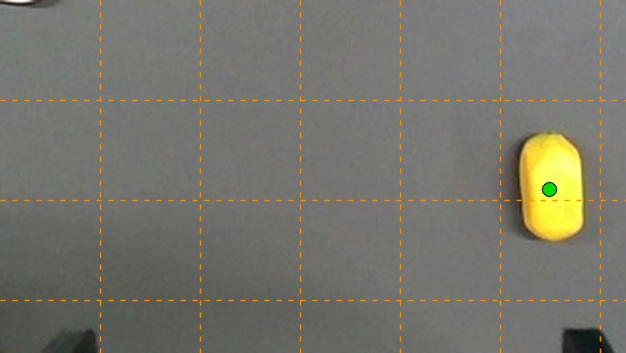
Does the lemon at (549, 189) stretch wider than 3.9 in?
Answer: No.
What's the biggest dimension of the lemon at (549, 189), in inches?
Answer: 3.3 in.
